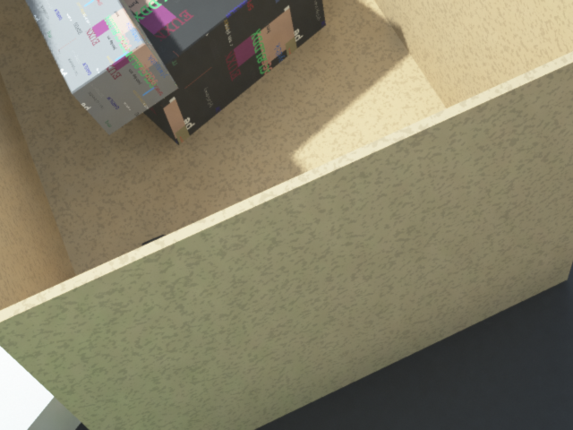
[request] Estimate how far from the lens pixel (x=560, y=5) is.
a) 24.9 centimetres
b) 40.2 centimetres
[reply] b
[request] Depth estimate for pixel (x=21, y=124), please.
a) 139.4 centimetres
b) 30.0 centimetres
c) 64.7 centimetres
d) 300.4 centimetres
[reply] c
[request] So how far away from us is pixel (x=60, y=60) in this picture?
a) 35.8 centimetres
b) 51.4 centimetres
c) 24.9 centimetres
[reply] b
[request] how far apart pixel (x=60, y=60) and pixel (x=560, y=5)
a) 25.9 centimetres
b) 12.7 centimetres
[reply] a
